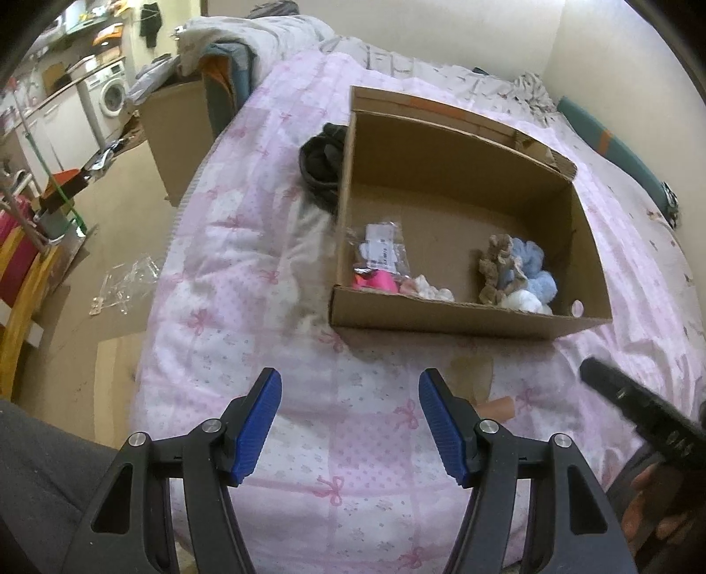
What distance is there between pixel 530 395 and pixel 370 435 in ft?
0.539

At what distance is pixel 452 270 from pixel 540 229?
168 mm

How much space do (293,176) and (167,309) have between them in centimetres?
23.5

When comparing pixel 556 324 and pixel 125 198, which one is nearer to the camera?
pixel 556 324

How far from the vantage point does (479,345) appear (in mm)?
237

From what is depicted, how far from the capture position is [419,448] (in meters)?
0.190

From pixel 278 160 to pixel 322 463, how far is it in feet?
1.226

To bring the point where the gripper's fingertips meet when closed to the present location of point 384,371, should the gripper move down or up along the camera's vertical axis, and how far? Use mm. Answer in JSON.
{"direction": "down", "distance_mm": 24}

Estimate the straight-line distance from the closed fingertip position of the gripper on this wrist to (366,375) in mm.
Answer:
90

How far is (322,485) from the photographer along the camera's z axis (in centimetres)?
15.7

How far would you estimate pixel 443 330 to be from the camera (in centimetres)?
22.5

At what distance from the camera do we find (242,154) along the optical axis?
33.5 centimetres

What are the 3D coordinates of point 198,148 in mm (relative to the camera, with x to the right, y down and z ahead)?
(-463, -465, 643)

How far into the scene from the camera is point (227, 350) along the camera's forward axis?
213 millimetres

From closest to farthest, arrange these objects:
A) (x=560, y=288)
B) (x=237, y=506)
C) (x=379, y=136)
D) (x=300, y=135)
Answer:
(x=237, y=506), (x=379, y=136), (x=560, y=288), (x=300, y=135)

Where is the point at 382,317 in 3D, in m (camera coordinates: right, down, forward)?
(0.024, 0.012, 0.202)

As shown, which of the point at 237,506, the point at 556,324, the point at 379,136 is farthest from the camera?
the point at 379,136

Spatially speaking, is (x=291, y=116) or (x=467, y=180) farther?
(x=291, y=116)

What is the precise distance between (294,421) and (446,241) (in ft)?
0.798

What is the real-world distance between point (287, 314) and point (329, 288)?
50mm

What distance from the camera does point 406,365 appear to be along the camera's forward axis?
22.3 cm

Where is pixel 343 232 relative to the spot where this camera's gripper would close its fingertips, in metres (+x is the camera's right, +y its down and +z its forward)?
(-0.004, -0.077, 0.036)

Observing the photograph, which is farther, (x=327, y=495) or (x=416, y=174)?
(x=416, y=174)

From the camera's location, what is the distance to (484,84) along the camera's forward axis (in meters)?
0.903

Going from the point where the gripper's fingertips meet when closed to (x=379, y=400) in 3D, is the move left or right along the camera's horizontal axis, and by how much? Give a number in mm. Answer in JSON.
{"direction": "right", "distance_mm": 24}

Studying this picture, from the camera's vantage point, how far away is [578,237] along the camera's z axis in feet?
0.758

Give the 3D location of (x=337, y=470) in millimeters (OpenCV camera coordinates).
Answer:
(-9, 124, 171)
